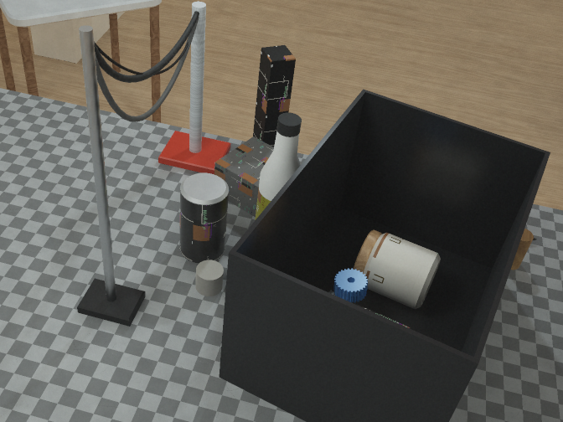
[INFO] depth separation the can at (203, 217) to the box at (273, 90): 15.8 cm.
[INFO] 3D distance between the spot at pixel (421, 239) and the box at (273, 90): 32.7 cm.
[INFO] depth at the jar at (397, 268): 90.0 cm.
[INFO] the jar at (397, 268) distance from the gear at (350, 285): 7.8 cm.
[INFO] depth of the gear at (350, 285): 86.2 cm.
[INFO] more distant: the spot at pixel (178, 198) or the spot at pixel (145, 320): The spot at pixel (178, 198).
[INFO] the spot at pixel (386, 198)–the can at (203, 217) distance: 29.8 cm.
